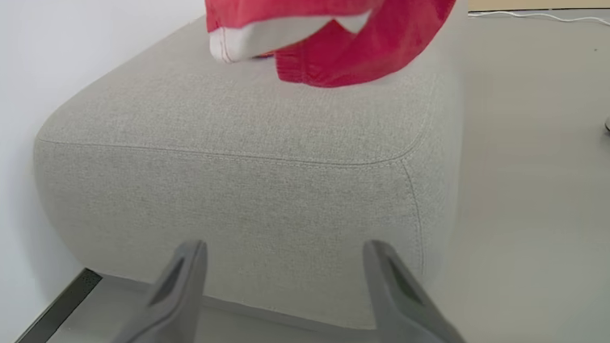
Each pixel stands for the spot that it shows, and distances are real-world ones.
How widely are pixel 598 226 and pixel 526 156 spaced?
0.237m

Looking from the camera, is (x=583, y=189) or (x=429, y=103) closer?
(x=429, y=103)

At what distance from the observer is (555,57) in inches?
52.57

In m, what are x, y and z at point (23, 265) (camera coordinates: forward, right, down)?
(0.566, -0.424, 0.142)

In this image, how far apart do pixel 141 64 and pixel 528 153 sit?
0.816 metres

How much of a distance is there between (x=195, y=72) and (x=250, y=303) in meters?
0.302

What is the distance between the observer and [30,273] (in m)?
0.579

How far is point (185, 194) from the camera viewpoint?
0.425m

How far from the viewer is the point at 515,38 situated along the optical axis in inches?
59.94

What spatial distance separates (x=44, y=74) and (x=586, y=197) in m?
0.964

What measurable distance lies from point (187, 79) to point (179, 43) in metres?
0.163

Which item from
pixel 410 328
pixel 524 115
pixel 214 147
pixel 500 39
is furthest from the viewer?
pixel 500 39

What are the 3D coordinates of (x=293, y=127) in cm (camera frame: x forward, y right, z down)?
(39.7, -1.2, -4.2)

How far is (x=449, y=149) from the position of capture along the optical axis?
43.5 cm

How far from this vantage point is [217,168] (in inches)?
15.98

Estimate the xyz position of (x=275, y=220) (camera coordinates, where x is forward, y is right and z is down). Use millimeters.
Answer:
(397, -30, 50)

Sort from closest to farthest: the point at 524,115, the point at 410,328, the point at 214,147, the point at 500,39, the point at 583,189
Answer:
the point at 410,328 < the point at 214,147 < the point at 583,189 < the point at 524,115 < the point at 500,39

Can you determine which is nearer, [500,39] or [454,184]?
[454,184]

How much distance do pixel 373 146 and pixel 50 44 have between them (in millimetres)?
514

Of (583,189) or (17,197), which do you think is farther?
(583,189)

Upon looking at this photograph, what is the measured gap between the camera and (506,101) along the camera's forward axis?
1.119 m

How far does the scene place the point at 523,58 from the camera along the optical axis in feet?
4.450

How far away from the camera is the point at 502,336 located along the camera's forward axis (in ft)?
1.788
